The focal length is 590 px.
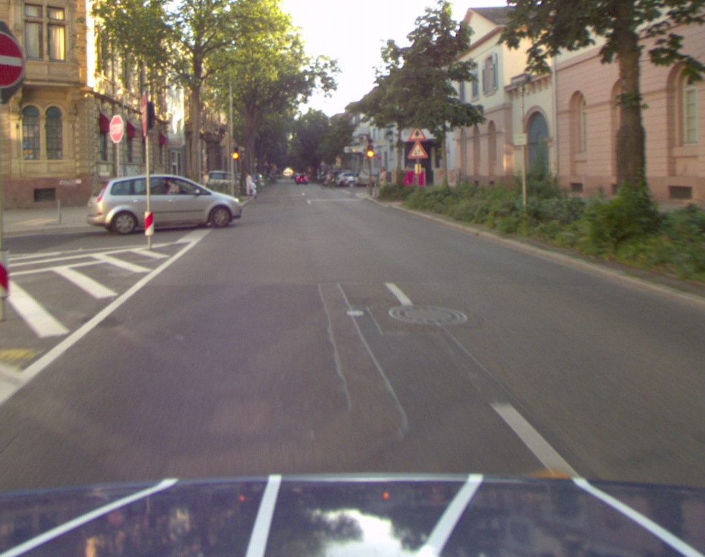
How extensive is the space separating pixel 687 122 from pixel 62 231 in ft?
61.6

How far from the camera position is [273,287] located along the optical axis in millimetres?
8488

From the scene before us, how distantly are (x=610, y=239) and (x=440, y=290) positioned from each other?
347 centimetres

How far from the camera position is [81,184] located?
23693 millimetres

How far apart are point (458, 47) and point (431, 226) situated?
26.5 ft

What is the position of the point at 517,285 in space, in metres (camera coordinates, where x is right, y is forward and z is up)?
(2.28, 9.09, -0.04)

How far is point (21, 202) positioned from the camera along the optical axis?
73.0 ft

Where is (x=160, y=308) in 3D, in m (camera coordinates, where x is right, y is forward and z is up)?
(-2.40, 7.16, -0.36)

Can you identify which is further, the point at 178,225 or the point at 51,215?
the point at 51,215

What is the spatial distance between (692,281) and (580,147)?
57.9ft

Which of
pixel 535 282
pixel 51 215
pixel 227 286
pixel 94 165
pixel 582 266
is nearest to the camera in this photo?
pixel 227 286

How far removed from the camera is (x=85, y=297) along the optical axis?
305 inches

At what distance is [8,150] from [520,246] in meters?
19.7

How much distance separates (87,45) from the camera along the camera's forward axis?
19858 mm

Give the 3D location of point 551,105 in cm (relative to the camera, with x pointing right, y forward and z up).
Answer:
(864, 2691, 777)

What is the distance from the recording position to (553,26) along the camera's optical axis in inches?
448

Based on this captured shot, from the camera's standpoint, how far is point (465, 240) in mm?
14795

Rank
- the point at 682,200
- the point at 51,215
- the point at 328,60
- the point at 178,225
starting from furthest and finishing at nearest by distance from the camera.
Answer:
the point at 328,60
the point at 51,215
the point at 682,200
the point at 178,225

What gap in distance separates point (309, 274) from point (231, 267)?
153 cm

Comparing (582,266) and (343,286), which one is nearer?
(343,286)

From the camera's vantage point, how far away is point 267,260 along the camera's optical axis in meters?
10.4

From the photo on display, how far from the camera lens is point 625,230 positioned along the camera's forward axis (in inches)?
400

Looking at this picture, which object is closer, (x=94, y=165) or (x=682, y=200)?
(x=682, y=200)
